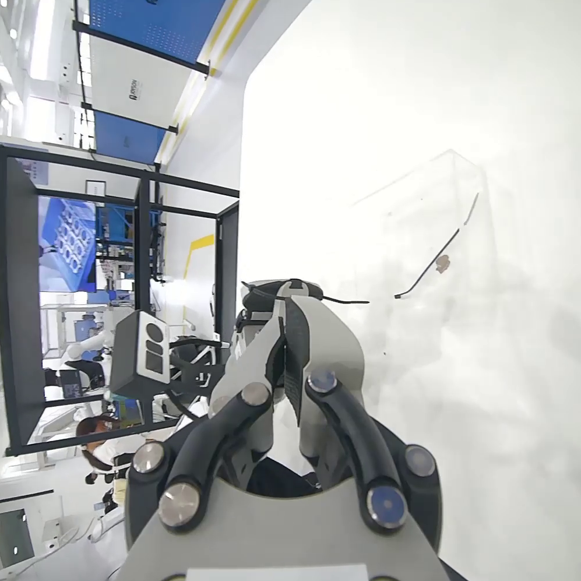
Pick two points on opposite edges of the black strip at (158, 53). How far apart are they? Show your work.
Real size: about 122.4 cm
Edges: (72, 24), (208, 71)
Size in the image = sqrt((208 - 72)^2 + (71 - 24)^2) = 144 px
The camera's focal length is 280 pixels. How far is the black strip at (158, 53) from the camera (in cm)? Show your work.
Distance = focal length * real size / size in the image = 280 * 122.4 / 144 = 238.0 cm
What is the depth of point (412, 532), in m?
0.054
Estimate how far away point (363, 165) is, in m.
0.293
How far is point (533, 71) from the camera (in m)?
0.163
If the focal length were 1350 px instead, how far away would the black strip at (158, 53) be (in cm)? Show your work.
Distance = focal length * real size / size in the image = 1350 * 122.4 / 144 = 1147.5 cm
